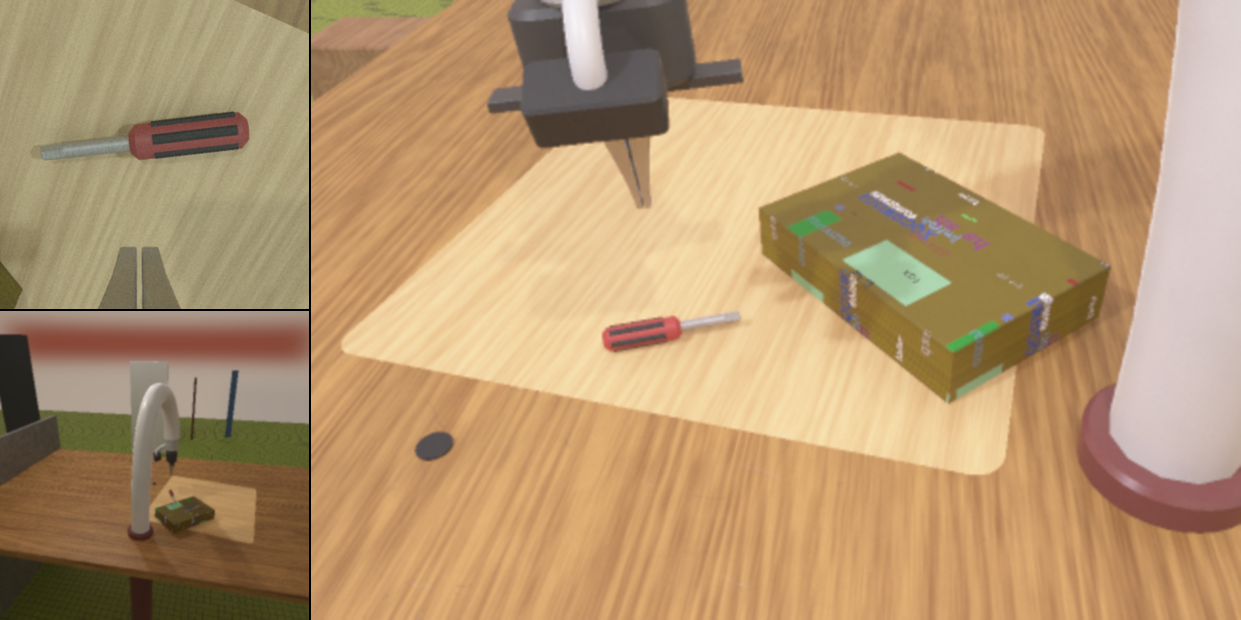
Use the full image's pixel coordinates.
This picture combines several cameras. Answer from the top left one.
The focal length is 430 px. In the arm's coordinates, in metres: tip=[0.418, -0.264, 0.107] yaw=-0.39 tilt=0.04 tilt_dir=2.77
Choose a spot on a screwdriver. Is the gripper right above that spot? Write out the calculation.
Screwdriver: pixel (164, 138)
Spot straight below the gripper: (148, 114)
Error right in the picture ~ 0.006 m
Error up in the picture ~ -0.005 m
Picture right, in the arm's axes = (cos(yaw), sin(yaw)) = (cos(-0.39), sin(-0.39)) = (0.925, -0.380)
Picture up, in the arm's axes = (-sin(yaw), cos(yaw)) = (0.380, 0.925)
Move = error right * picture right + error up * picture up = 0.006 * (0.925, -0.380) + (-0.005) * (0.380, 0.925) = (0.004, -0.007) m
New position = tip + move = (0.418, -0.264) + (0.004, -0.007) = (0.422, -0.271) m
Length of the move = sqrt(0.004**2 + (-0.007)**2) = 0.008 m
Lined up (within 0.02 m)? 0.008 < 0.02, so yes
